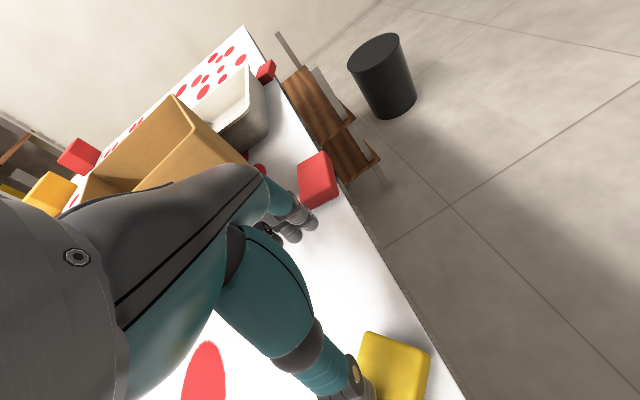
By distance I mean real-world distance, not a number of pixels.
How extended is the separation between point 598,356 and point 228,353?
2.776ft

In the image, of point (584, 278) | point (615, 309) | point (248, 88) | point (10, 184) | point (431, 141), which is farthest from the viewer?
point (10, 184)

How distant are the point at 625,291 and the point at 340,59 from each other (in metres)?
2.099

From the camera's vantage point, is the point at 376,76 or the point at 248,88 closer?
the point at 248,88

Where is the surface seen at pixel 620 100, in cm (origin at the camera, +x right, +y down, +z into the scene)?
(98.2, -32.5, 90.5)

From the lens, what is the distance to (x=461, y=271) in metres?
0.878

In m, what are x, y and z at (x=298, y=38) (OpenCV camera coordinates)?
(-0.185, -1.386, 2.376)

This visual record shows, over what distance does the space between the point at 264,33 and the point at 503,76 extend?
1846 millimetres

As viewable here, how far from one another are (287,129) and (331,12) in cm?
244.7

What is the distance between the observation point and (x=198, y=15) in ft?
6.829

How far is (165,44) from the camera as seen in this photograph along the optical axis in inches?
83.89

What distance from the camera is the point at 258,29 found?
7.381ft

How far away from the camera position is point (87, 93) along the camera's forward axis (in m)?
2.177

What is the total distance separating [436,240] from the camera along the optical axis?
0.976 metres

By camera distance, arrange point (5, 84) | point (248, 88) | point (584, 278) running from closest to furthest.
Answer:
point (248, 88)
point (584, 278)
point (5, 84)

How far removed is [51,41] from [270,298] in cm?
285.4

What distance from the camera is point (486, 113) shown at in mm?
1159

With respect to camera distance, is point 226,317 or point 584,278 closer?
point 226,317

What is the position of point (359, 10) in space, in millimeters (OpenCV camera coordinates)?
(340, -1630, 2381)

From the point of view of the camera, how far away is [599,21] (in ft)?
3.647

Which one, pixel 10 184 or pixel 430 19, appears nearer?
pixel 430 19

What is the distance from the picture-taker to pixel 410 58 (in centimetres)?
167.7

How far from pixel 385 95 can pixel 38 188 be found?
137.7cm
